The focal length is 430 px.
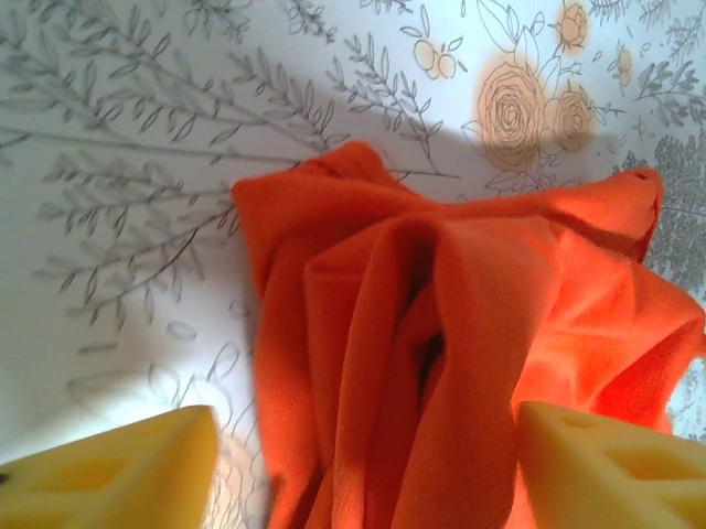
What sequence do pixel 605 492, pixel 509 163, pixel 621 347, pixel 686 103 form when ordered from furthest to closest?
pixel 686 103 > pixel 509 163 > pixel 621 347 > pixel 605 492

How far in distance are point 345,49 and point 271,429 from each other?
112mm

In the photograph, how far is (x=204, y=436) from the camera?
0.089m

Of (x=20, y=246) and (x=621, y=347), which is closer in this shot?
(x=20, y=246)

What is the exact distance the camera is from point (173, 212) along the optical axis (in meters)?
0.106

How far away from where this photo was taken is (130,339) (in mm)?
104

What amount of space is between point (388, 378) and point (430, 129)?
90 millimetres

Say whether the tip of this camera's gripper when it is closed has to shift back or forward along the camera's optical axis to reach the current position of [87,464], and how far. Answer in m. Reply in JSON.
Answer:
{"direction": "back", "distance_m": 0.021}

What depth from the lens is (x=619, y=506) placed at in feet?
0.191

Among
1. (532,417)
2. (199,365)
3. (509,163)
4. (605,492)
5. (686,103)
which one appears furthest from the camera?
(686,103)

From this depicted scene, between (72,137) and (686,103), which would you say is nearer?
(72,137)

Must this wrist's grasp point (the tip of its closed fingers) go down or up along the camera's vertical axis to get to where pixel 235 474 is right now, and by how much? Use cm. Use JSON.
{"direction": "down", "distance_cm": 2.6}

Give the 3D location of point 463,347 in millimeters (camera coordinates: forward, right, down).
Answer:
(83, 21, 16)

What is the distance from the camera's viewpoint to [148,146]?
102mm

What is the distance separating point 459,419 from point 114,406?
82 millimetres

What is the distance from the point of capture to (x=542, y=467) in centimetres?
8.2

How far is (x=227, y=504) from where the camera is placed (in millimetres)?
121

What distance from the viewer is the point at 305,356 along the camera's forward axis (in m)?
0.113

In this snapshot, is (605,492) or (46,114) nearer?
(605,492)

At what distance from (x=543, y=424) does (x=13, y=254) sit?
113mm

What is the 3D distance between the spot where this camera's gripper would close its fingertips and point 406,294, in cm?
3.0

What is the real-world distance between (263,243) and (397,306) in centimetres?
4.0

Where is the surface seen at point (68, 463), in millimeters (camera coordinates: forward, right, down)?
(70, -47, 33)

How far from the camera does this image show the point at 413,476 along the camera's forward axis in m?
0.081

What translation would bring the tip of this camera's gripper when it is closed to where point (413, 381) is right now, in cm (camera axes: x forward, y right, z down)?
(0.1, 1.1, -0.9)

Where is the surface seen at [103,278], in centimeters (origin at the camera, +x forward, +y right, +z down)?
(9.9, -5.9, 0.3)

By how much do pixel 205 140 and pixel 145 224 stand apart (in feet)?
0.085
